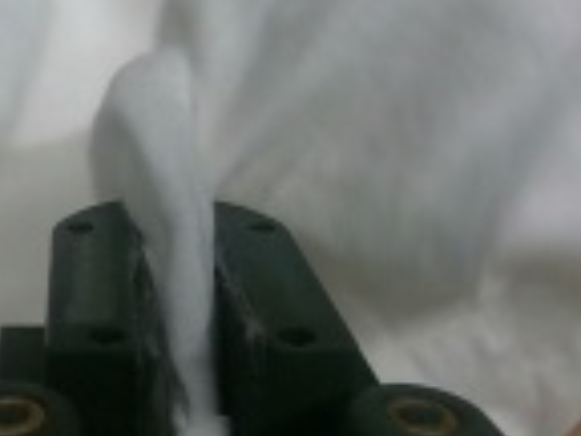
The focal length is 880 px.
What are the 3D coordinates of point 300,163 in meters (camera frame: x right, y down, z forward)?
(0.001, -0.008, 0.142)

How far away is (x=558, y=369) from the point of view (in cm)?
15.2

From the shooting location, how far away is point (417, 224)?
0.138 meters

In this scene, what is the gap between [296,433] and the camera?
81mm

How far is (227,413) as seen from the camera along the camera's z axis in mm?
88

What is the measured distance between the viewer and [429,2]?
0.147 m

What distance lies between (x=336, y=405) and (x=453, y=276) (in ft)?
0.202

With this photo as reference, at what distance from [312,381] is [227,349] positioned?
0.038 ft

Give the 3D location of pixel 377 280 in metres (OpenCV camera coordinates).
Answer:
(0.012, 0.010, 0.140)

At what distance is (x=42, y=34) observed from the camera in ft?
0.627

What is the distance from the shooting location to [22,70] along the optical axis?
0.187 metres

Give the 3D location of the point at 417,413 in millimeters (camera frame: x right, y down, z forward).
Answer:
(10, 17, 77)

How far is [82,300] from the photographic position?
0.085 metres

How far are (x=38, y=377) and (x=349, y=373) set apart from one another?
1.12 inches

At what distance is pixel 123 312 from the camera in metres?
0.084
